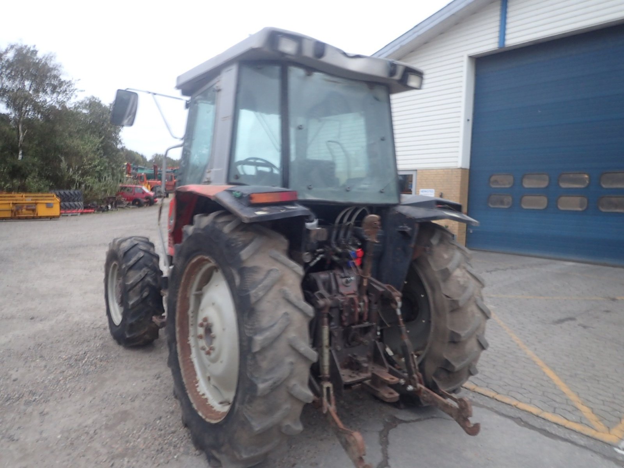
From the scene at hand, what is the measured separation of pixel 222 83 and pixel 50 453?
2.71 m

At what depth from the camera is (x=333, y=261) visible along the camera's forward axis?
3.27 m

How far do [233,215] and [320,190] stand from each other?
0.69 metres

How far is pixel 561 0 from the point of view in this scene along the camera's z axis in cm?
997

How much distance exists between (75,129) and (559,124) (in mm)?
29437

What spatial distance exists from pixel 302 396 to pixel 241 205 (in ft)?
3.56

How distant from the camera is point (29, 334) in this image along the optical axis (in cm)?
522

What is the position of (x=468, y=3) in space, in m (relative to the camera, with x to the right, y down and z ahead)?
(3.83, -5.63, 11.08)

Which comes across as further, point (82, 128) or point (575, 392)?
point (82, 128)

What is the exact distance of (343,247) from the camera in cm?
319

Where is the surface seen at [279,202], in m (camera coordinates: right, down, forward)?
(-0.19, -0.18, 2.62)

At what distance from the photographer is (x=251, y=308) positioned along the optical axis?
2354 millimetres

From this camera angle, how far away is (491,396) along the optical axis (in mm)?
3943

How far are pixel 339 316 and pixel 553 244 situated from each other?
9.72 m

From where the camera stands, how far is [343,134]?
11.0ft

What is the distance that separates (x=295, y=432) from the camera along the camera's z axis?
2.39 meters

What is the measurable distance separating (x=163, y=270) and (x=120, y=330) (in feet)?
9.48

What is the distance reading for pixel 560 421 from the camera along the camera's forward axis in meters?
3.54

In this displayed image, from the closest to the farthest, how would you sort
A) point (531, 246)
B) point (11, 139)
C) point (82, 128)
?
1. point (531, 246)
2. point (11, 139)
3. point (82, 128)

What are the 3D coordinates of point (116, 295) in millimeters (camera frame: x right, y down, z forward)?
(-2101, 656, 4867)

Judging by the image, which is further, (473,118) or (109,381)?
(473,118)

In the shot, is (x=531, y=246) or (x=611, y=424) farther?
(x=531, y=246)

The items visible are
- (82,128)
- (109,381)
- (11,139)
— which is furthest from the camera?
(82,128)
